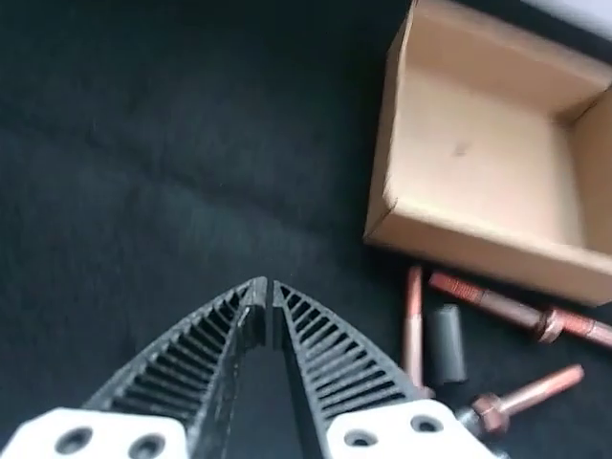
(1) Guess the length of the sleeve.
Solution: Around 3.3 cm.
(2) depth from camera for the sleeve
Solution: Around 19.6 cm.
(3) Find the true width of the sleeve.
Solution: Around 1.7 cm.
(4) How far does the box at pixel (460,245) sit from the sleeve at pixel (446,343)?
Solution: Around 4.6 cm.
